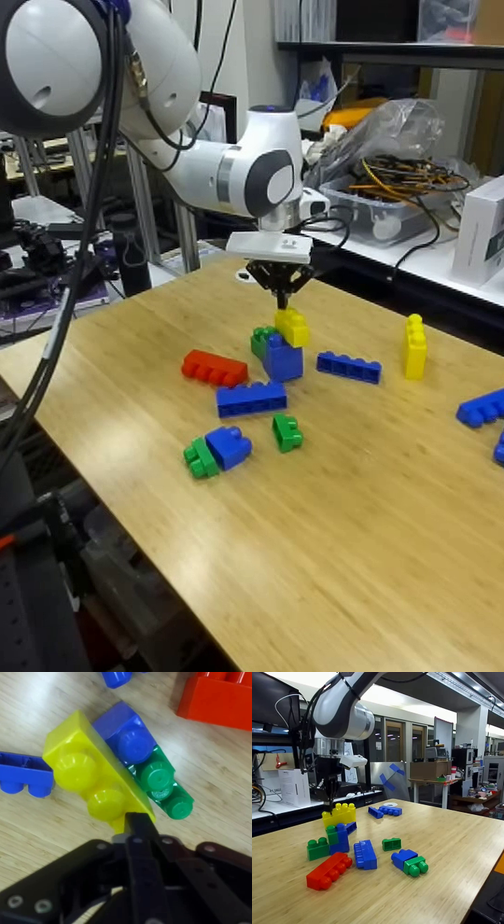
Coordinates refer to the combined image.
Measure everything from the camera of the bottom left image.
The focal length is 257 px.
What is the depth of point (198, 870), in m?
0.097
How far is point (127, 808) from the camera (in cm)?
18.9
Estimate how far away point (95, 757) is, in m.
0.167
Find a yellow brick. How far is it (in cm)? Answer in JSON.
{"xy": [94, 773], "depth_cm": 16.6}
